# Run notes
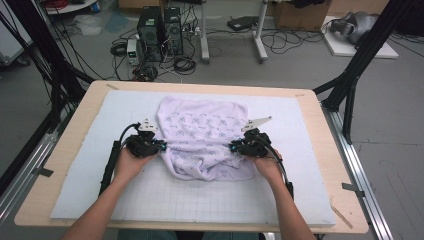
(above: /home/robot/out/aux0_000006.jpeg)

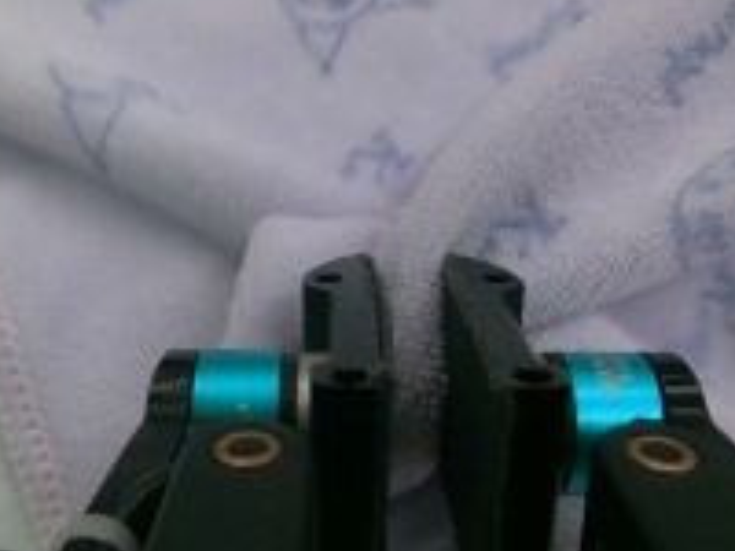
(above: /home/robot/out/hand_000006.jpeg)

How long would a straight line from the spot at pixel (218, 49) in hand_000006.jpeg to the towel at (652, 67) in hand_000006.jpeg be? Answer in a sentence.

As the crow flies, the spot at pixel (218, 49) in hand_000006.jpeg to the towel at (652, 67) in hand_000006.jpeg is 7.6 cm.

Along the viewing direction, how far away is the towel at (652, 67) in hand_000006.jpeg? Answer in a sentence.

The camera is separated from the towel at (652, 67) in hand_000006.jpeg by 13.1 cm.

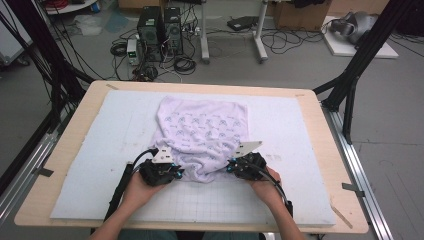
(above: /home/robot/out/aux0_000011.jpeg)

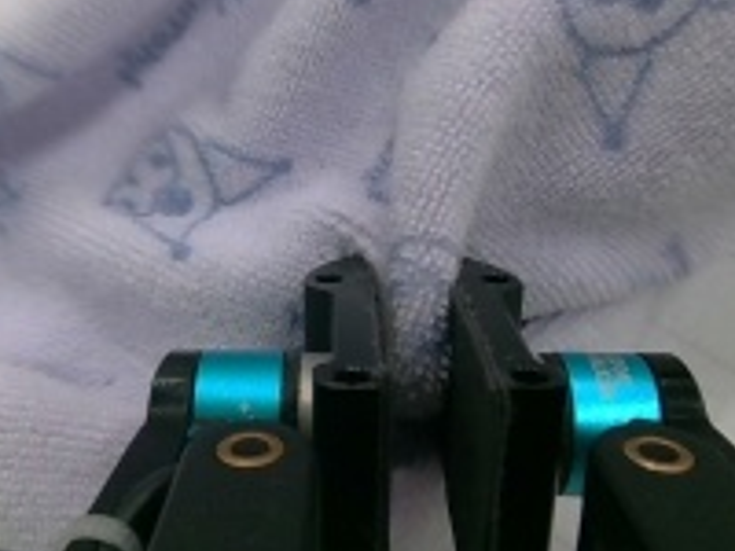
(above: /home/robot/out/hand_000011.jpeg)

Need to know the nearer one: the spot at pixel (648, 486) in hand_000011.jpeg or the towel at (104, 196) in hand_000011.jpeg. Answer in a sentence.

Between the spot at pixel (648, 486) in hand_000011.jpeg and the towel at (104, 196) in hand_000011.jpeg, the one closer to the camera is the spot at pixel (648, 486) in hand_000011.jpeg.

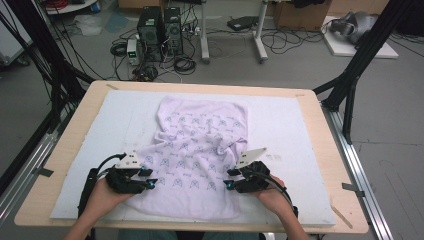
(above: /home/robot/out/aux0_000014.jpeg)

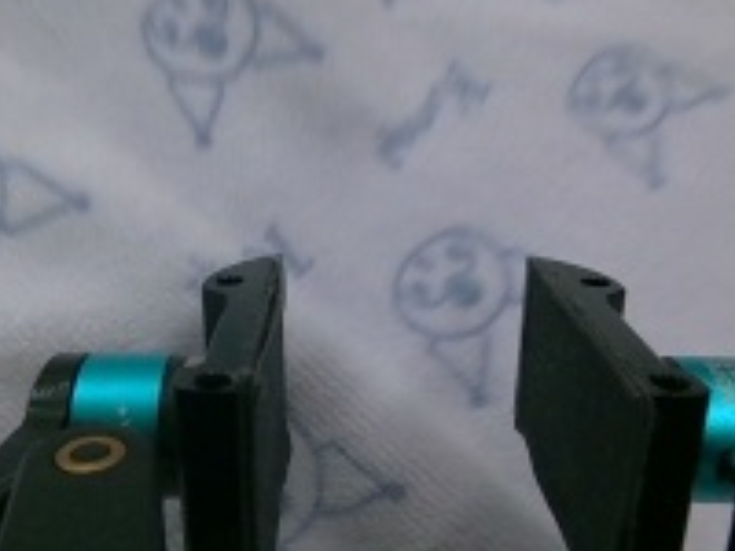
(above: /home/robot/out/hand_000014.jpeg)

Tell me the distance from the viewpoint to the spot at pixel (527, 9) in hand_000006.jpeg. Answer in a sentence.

The camera sees the spot at pixel (527, 9) in hand_000006.jpeg at a depth of 15.9 cm.

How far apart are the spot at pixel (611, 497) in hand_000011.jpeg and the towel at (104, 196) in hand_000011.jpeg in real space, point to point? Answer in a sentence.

The real-world distance between the spot at pixel (611, 497) in hand_000011.jpeg and the towel at (104, 196) in hand_000011.jpeg is approximately 8.8 cm.

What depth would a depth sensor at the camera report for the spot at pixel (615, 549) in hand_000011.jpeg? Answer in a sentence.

The depth at the spot at pixel (615, 549) in hand_000011.jpeg is 6.8 cm.

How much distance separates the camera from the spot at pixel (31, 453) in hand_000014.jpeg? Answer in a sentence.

Along the camera's viewing axis, the spot at pixel (31, 453) in hand_000014.jpeg is 6.9 cm out.

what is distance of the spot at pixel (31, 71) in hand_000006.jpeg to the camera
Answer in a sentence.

The depth of the spot at pixel (31, 71) in hand_000006.jpeg is 12.6 cm.

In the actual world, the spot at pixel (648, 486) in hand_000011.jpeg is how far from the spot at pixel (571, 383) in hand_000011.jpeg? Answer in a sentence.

Measured point to point, the spot at pixel (648, 486) in hand_000011.jpeg and the spot at pixel (571, 383) in hand_000011.jpeg are 1.7 cm apart.

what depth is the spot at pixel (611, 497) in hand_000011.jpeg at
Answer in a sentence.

The camera is separated from the spot at pixel (611, 497) in hand_000011.jpeg by 6.9 cm.

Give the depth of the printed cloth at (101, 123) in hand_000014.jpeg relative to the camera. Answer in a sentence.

The printed cloth at (101, 123) in hand_000014.jpeg appears at a camera distance of 14.1 cm.

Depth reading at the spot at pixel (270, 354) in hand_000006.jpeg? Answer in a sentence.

The camera is separated from the spot at pixel (270, 354) in hand_000006.jpeg by 8.7 cm.

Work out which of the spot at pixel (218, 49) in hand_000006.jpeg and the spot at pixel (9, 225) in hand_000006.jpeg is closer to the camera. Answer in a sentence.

Between the spot at pixel (9, 225) in hand_000006.jpeg and the spot at pixel (218, 49) in hand_000006.jpeg, the nearer to the camera turns out to be the spot at pixel (9, 225) in hand_000006.jpeg.

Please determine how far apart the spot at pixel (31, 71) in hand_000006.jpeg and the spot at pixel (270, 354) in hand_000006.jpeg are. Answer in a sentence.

The straight-line distance between the spot at pixel (31, 71) in hand_000006.jpeg and the spot at pixel (270, 354) in hand_000006.jpeg is 7.2 cm.

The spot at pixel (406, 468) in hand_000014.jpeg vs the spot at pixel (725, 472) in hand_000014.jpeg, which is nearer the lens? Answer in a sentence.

Between the spot at pixel (406, 468) in hand_000014.jpeg and the spot at pixel (725, 472) in hand_000014.jpeg, the lens is nearest to the spot at pixel (725, 472) in hand_000014.jpeg.

